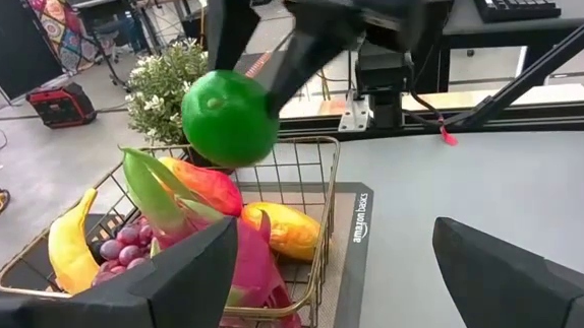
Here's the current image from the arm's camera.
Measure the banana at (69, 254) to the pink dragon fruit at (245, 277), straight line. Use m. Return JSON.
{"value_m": 0.175}
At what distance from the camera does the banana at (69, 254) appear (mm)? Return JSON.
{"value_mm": 312}
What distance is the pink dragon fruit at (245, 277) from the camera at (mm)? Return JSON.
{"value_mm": 269}
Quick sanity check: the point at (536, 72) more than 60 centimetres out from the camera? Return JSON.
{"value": false}
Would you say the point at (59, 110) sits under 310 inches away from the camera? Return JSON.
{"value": true}
